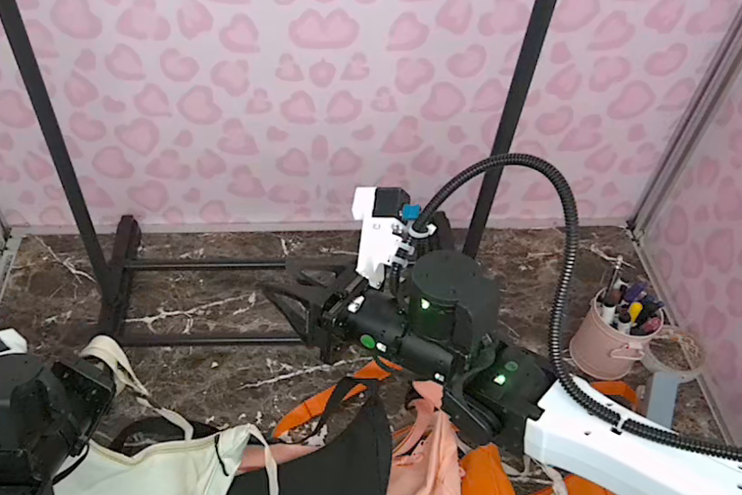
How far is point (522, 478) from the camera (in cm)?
92.1
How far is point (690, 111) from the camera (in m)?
1.07
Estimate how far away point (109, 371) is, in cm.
73.9
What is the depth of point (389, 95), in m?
1.07
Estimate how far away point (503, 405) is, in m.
0.54
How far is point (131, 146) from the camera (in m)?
1.14
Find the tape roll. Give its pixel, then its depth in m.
(678, 351), 1.059 m
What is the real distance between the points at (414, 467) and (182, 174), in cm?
63.1
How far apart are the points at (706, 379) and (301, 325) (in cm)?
77.3
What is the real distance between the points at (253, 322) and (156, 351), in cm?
16.1
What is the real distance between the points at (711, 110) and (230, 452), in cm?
89.7
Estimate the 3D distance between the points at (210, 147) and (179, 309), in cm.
27.8
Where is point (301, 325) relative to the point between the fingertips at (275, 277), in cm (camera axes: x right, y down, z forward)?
2.6, 4.8, -2.9
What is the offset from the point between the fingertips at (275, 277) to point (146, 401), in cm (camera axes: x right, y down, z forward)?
-14.8, 14.1, 6.8
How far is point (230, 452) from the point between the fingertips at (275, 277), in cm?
25.2
